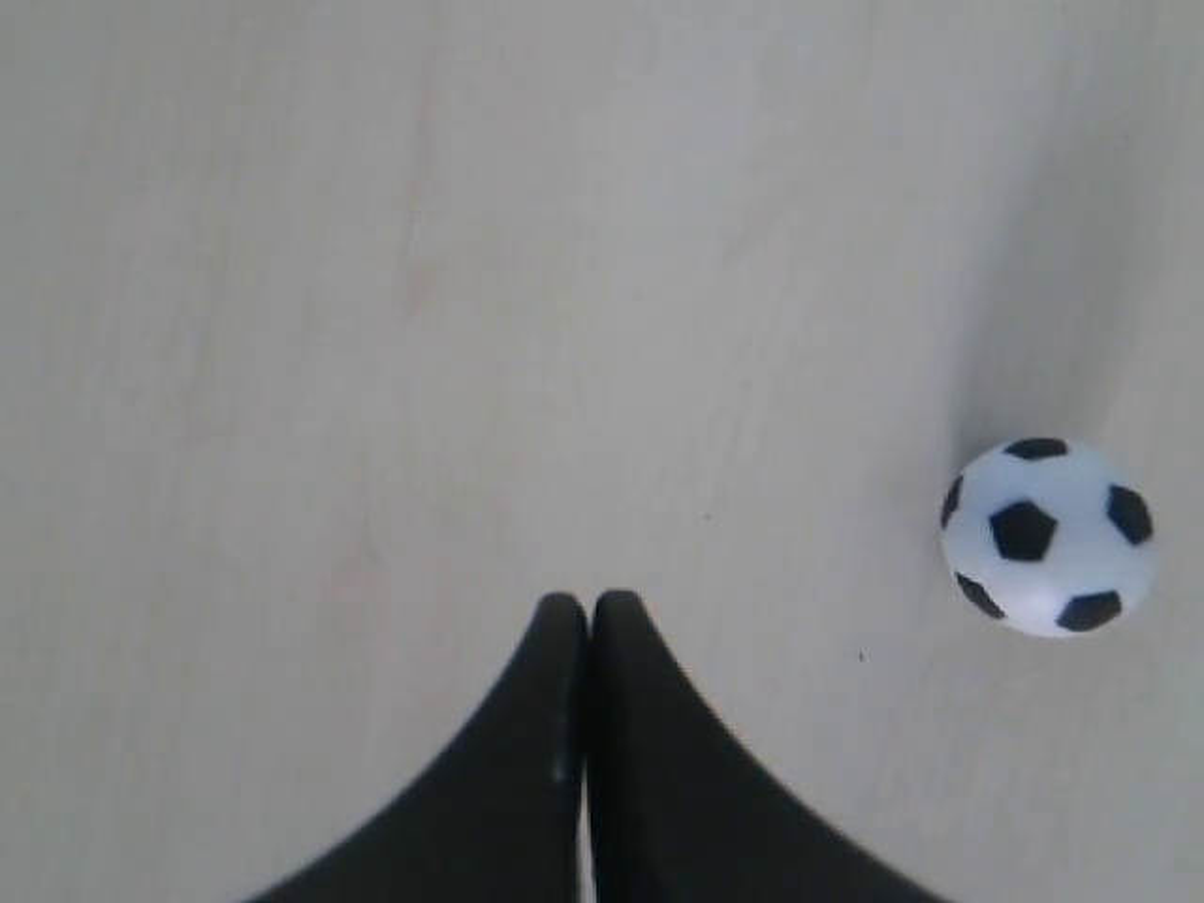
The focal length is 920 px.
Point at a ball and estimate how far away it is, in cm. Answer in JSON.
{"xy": [1046, 537], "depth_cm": 15.6}
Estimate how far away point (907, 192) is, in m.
0.179
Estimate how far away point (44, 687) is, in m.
0.166
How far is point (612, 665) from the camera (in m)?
0.096
